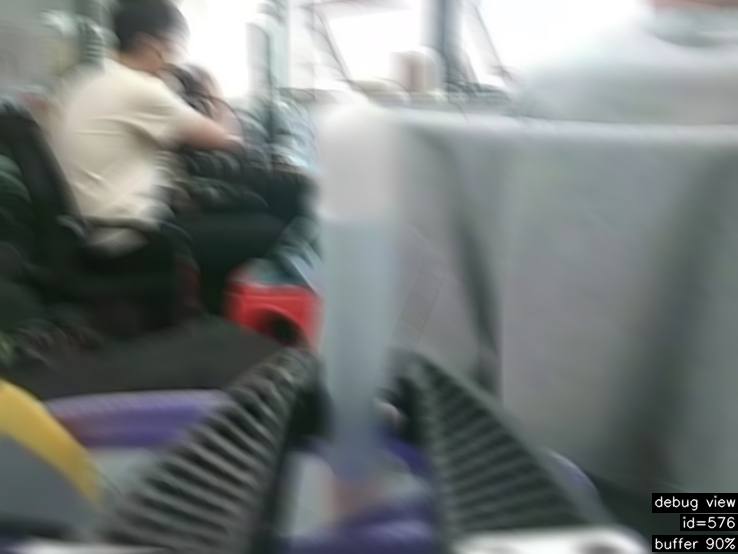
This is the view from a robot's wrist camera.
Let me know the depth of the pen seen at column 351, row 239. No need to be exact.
0.1 metres.
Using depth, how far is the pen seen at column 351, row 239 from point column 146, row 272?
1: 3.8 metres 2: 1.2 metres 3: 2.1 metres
3: 2.1 metres
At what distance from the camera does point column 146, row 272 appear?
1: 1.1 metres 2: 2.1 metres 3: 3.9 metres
2: 2.1 metres
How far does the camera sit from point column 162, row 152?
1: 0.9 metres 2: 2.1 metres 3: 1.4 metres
2: 2.1 metres
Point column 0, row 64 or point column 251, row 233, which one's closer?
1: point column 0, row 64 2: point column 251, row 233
2: point column 251, row 233
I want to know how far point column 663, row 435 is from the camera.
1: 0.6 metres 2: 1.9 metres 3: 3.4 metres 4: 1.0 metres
1: 0.6 metres
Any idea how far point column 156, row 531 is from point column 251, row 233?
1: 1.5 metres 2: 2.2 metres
2: 2.2 metres
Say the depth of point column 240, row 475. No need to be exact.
0.1 metres.
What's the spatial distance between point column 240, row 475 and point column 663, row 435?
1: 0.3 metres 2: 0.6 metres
2: 0.6 metres
